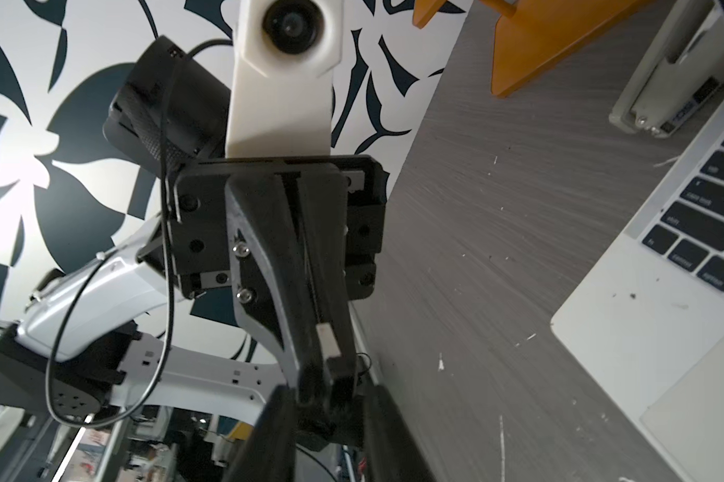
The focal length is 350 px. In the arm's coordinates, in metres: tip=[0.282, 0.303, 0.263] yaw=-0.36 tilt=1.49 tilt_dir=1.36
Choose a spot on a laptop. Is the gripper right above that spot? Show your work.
Laptop: at (707, 321)
Going straight down, the gripper lands at: (337, 400)
Error right in the picture ≈ 0.033 m
Error up in the picture ≈ 0.087 m
Picture right, in the arm's axes = (cos(yaw), sin(yaw)) = (cos(-0.36), sin(-0.36)) = (0.936, -0.352)
Picture up, in the arm's axes = (-sin(yaw), cos(yaw)) = (0.352, 0.936)
Move = error right × picture right + error up × picture up = 0.033 × (0.936, -0.352) + 0.087 × (0.352, 0.936) = (0.062, 0.070) m
Target = tip + move = (0.282, 0.303) + (0.062, 0.070) = (0.344, 0.373) m
Distance to move = √(0.062² + 0.070²) = 0.094 m
Lined up (within 0.02 m)? 0.094 ≥ 0.02, so no
